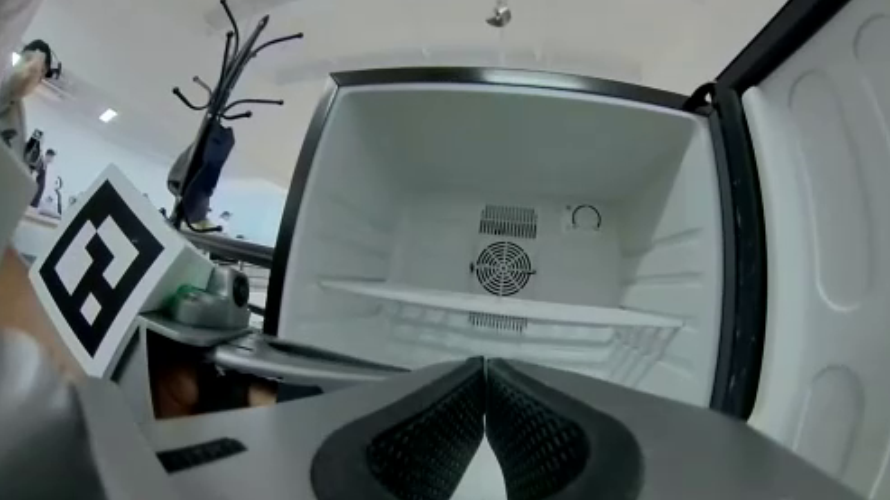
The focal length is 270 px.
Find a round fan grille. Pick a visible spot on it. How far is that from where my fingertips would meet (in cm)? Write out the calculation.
Where the fingertips would meet: at (466, 349), depth ≈ 10.7 cm
Round fan grille: at (502, 266), depth ≈ 42.3 cm
Forward = object depth − fingertip depth = 42.3 − 10.7 = 31.6 cm
Right of the fingertips ≈ 3.7 cm
Down from the fingertips ≈ 1.9 cm
Distance = √(forward² + right² + down²) = √(31.6² + 3.7² + 1.9²) = 31.9 cm
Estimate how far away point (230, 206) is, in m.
4.139
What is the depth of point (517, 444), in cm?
8.0
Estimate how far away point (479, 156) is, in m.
0.362
